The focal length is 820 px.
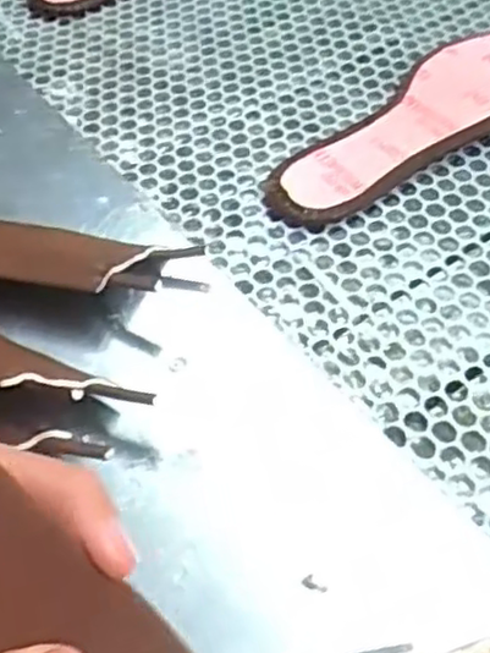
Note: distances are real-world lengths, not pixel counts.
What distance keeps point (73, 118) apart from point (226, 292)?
20.9 cm

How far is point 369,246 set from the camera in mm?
498

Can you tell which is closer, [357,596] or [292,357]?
[357,596]

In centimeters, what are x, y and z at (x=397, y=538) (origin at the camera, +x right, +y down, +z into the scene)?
(6.8, 9.5, 36.5)

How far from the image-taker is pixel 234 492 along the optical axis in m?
0.375

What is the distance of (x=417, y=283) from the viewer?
0.476m

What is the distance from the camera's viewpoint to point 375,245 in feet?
1.636

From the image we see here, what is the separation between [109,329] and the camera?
0.439 m

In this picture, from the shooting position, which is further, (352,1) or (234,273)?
(352,1)

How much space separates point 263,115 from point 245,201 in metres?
0.095

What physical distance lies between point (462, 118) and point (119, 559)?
1.440 feet

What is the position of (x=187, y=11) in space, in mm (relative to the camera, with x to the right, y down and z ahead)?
(-49, -271, 700)

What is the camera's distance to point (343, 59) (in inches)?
25.00

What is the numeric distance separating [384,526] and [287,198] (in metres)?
0.230

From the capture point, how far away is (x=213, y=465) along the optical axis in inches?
15.14

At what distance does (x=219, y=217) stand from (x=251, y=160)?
0.061 m

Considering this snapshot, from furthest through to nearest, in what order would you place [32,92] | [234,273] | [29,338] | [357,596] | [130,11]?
[130,11] > [32,92] > [234,273] > [29,338] > [357,596]

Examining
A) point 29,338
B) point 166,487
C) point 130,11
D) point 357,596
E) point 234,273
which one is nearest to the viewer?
point 357,596

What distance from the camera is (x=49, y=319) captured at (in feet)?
1.444

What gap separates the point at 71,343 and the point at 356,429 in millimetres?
155

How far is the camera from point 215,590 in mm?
343

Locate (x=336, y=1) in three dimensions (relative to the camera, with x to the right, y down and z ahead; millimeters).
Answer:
(80, -282, 702)
